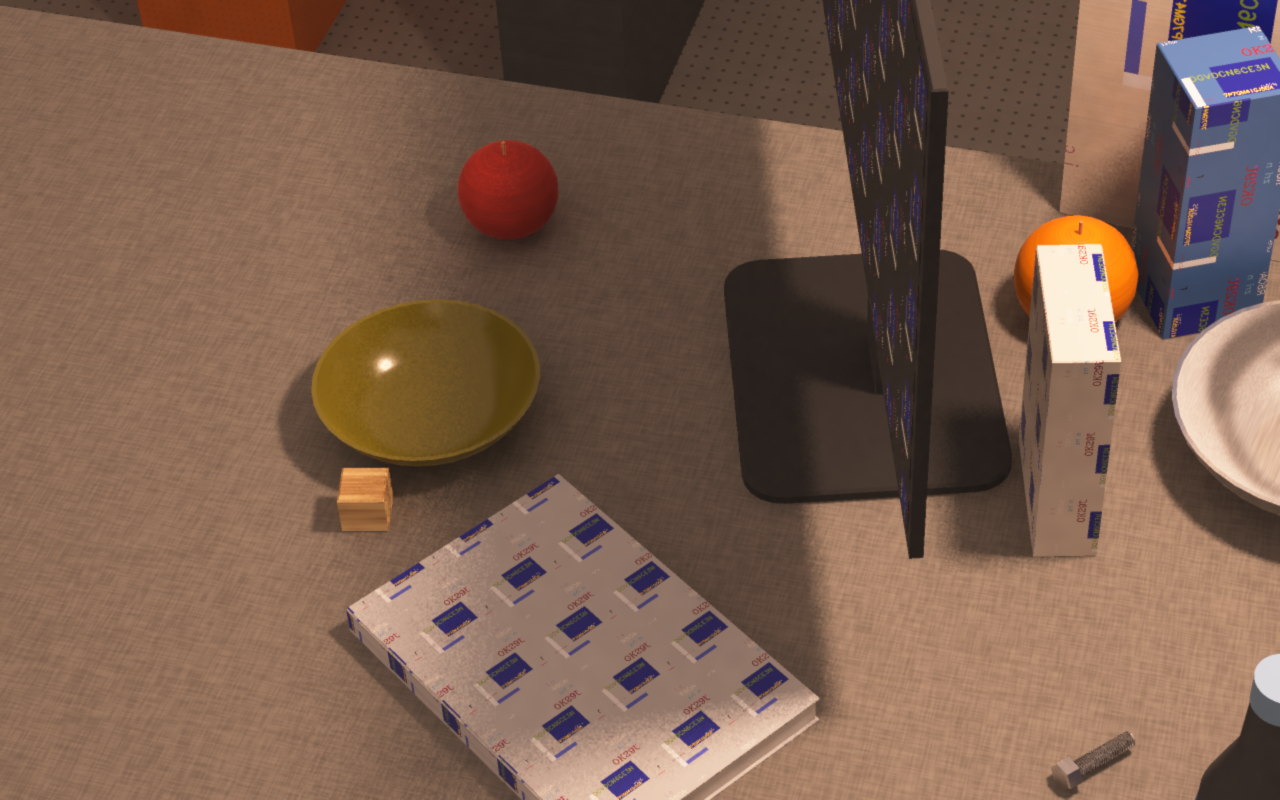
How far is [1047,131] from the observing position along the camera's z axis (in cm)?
292.4

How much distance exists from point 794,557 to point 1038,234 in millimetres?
280

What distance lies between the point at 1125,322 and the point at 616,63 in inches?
47.76

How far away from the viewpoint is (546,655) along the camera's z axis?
4.870ft

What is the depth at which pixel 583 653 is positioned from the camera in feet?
4.870

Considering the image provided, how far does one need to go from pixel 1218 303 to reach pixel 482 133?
54.6 cm

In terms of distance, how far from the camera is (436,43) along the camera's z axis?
309.1cm

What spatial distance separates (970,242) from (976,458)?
0.703ft

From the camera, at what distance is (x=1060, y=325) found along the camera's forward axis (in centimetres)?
145.1

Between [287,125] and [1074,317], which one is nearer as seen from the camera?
[1074,317]

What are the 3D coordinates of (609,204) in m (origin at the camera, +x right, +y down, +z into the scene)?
(-0.021, -0.138, 1.796)

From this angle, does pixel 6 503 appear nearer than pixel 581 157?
Yes

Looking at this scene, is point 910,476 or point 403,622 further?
point 403,622

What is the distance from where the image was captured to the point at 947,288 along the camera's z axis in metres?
1.705

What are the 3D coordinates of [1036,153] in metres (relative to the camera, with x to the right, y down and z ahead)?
(0.451, -0.280, 2.897)

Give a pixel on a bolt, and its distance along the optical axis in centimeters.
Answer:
[1090,761], 142.5 centimeters

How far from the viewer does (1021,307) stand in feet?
5.589

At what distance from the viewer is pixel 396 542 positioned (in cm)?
157.9
